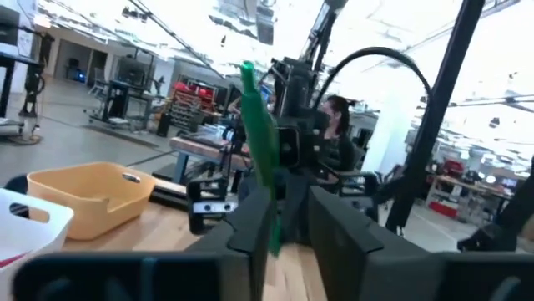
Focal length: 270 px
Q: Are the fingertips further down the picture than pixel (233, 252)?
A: No.
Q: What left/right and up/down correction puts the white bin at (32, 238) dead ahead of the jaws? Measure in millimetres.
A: 338 millimetres to the left and 182 millimetres down, roughly.
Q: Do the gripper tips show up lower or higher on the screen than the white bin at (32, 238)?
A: The gripper tips are higher in the picture.
